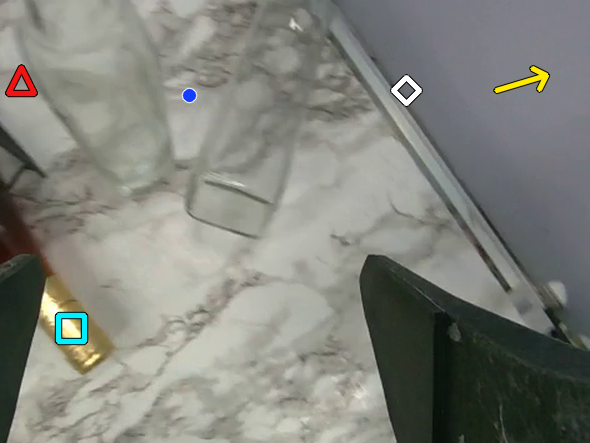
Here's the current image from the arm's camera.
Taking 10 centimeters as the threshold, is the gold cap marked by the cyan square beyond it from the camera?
yes
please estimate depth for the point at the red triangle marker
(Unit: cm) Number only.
39.7
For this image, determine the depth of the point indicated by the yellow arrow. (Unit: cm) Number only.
35.3
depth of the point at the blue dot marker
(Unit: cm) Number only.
41.8
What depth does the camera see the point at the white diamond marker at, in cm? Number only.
46.5
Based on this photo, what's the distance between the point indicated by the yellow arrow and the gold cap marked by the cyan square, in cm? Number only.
33.4
